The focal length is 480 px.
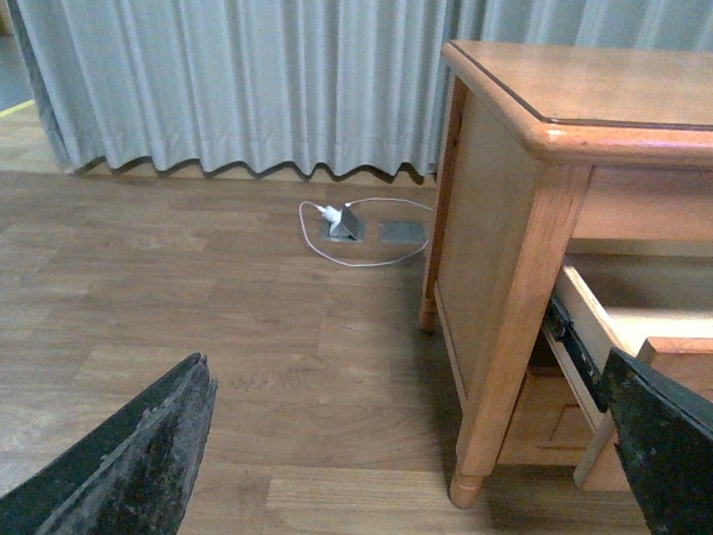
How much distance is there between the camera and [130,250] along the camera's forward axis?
3.744 feet

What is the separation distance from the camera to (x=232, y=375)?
826 millimetres

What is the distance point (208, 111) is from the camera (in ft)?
4.657

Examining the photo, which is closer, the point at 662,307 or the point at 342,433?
the point at 662,307

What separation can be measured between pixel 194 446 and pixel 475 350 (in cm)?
49.8

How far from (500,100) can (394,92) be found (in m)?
1.050

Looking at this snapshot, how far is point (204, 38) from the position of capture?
51.41 inches

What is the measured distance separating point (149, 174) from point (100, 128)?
0.614 ft

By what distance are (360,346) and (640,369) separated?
82.3cm

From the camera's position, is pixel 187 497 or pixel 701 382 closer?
pixel 187 497

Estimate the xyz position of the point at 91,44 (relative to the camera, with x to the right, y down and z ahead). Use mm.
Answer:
(-723, -608, 1293)

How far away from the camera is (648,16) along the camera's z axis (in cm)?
120.2

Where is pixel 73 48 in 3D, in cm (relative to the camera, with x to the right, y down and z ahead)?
(-78.1, -60.5, 130.8)

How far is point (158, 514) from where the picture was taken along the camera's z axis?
0.077 metres

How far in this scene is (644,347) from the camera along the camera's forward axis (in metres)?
0.283

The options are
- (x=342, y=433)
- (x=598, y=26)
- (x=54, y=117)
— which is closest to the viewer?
(x=342, y=433)

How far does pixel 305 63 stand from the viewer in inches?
53.04

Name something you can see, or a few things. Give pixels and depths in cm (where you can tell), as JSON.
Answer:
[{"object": "white cable", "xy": [329, 213]}, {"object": "pulled-out drawer", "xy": [677, 356], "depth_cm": 27.4}]
